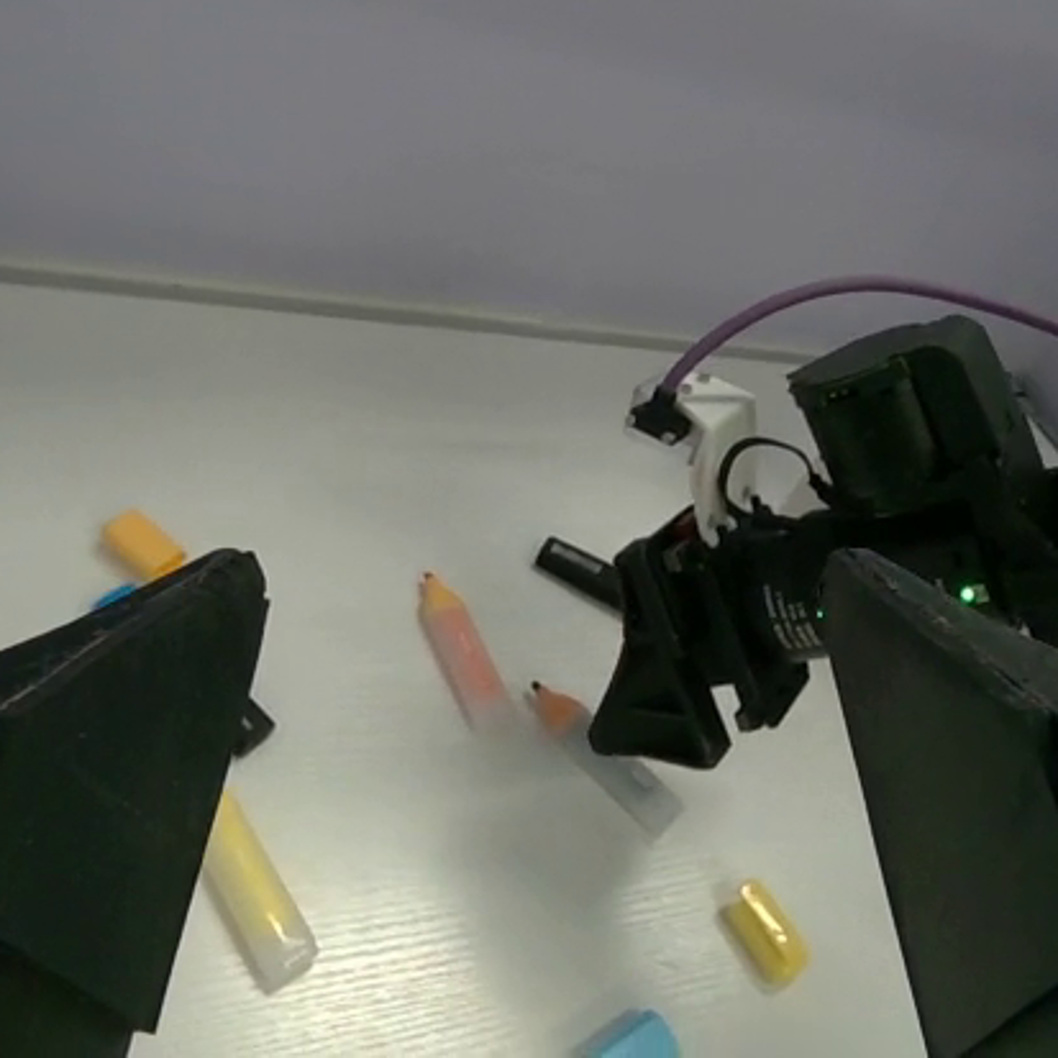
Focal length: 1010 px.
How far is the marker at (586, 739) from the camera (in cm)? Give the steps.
Actual size ≈ 10.2 cm
Endpoints: (531, 685), (671, 824)
Apparent size = √((671 − 531)² + (824 − 685)²) = 197 px
Depth = focal length × actual size / apparent size = 1010 × 10.2 / 197 = 52.3 cm
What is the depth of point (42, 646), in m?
0.103
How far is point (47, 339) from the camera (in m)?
0.609
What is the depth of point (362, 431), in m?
0.644
